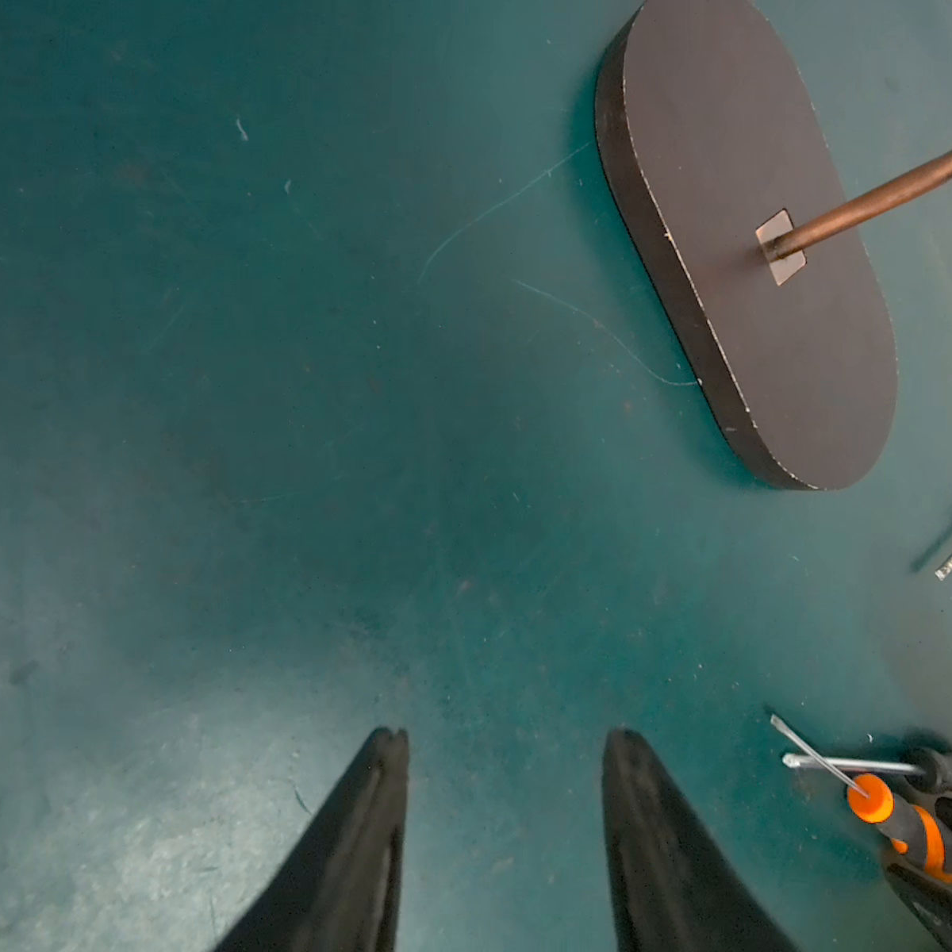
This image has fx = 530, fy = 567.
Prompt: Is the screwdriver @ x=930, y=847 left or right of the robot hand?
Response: Right.

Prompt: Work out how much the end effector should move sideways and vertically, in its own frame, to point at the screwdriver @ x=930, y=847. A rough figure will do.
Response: 8 inches right and 7 inches down.

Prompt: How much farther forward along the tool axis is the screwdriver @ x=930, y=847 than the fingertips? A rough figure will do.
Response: 4 inches.

